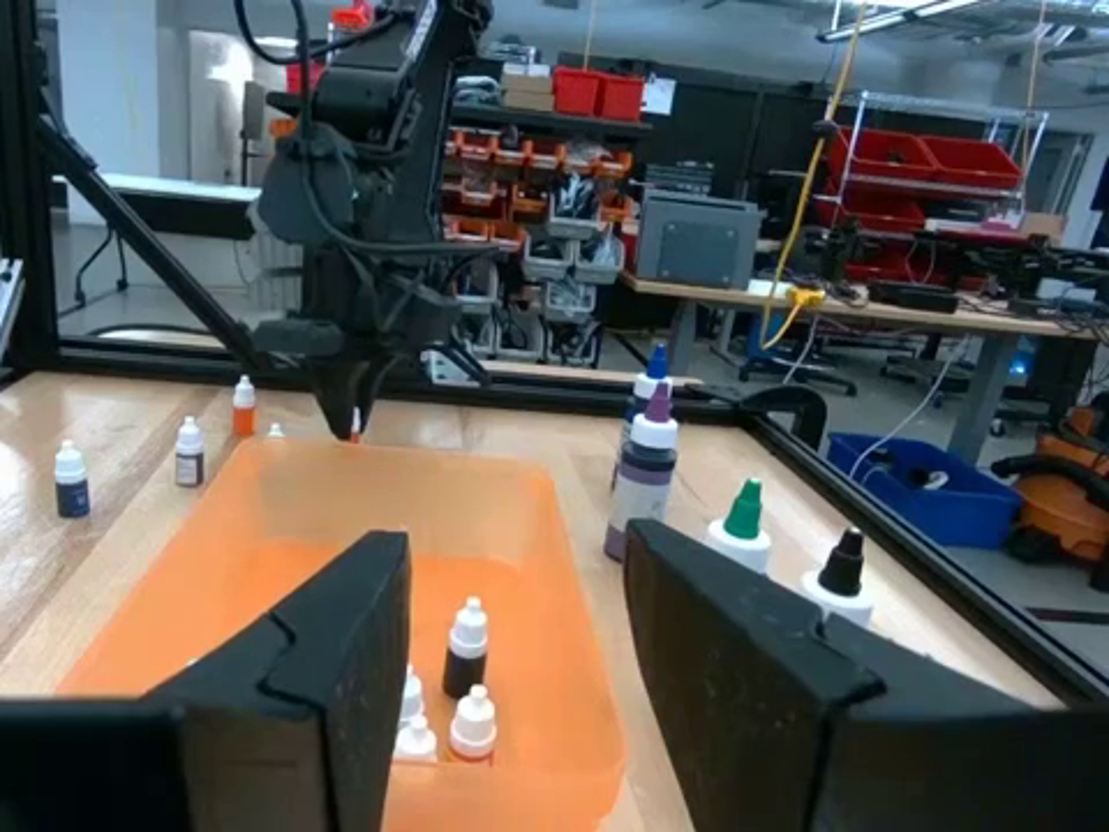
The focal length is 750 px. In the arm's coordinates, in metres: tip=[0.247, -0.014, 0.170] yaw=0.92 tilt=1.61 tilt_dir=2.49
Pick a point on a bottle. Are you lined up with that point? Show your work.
Bottle: at (645, 472)
Where the gripper would land, going straight down: below the image
Offset right in the image ≈ 0.127 m
Offset up in the image ≈ 0.340 m
Image right, in the arm's axes = (cos(yaw), sin(yaw)) = (cos(0.92), sin(0.92)) = (0.606, 0.796)
Image up, in the arm's axes = (-sin(yaw), cos(yaw)) = (-0.796, 0.606)
Move = offset right × image right + offset up × image up = 0.127 × (0.606, 0.796) + 0.340 × (-0.796, 0.606) = (-0.194, 0.307) m
Goal = tip + move = (0.247, -0.014) + (-0.194, 0.307) = (0.053, 0.293) m
Length of the move = √((-0.194)² + 0.307²) = 0.363 m
Lined up (within 0.02 m)? 0.363 ≥ 0.02, so no
